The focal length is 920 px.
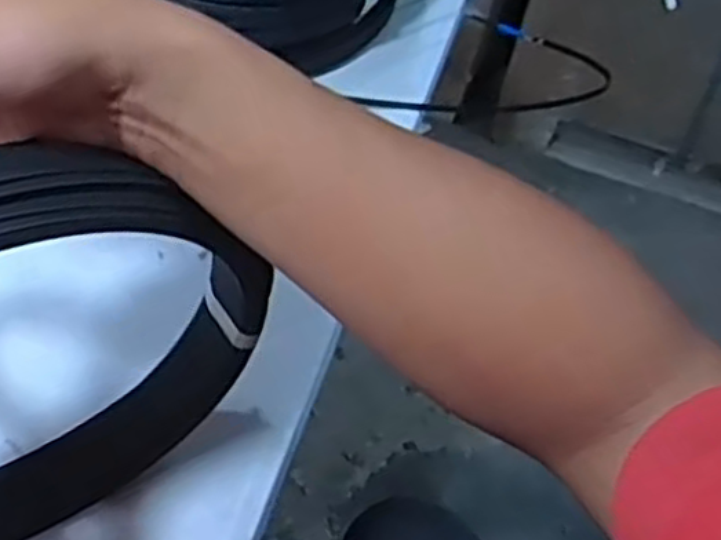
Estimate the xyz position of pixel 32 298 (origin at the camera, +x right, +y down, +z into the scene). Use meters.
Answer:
(-0.218, 0.018, 0.585)

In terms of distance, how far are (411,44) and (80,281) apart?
13.17 inches

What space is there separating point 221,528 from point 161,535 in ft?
0.114

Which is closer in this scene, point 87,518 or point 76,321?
point 87,518

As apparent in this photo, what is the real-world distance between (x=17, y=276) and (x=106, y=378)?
101mm

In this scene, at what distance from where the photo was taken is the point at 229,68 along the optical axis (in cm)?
32.8

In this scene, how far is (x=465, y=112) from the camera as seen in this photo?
1.752m

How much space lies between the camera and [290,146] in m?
0.339

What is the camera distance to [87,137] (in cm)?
33.1

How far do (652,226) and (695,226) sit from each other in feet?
0.250

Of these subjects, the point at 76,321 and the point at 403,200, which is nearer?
the point at 403,200

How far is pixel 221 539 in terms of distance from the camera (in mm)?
512

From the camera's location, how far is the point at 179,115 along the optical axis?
0.324m

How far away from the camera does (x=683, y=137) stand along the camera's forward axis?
163.7 cm

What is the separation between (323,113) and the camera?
34.0 centimetres

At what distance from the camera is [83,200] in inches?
13.04

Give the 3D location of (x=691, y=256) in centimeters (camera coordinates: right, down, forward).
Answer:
(54.1, -1.5, 163.9)

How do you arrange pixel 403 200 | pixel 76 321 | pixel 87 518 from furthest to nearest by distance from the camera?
1. pixel 76 321
2. pixel 87 518
3. pixel 403 200

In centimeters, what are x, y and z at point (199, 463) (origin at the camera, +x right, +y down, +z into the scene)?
(-9.9, 11.7, 54.0)

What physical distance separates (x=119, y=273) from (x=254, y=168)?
0.280m

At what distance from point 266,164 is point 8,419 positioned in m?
0.300

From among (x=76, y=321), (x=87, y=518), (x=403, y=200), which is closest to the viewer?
(x=403, y=200)
